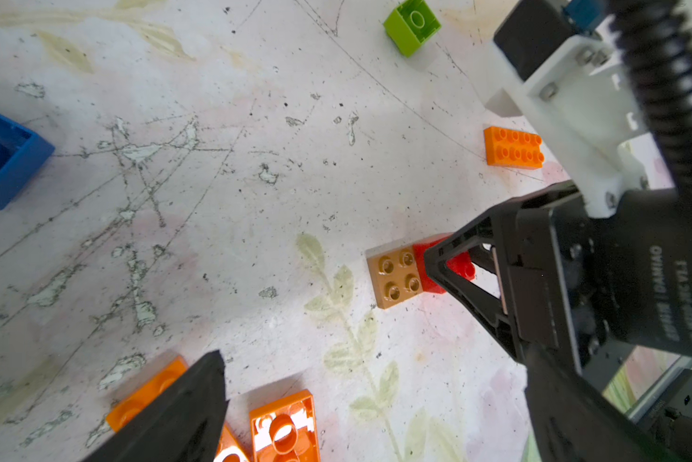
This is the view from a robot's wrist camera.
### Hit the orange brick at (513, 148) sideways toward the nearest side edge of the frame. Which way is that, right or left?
Right.

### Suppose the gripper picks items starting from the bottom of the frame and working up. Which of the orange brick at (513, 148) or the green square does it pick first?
The orange brick.

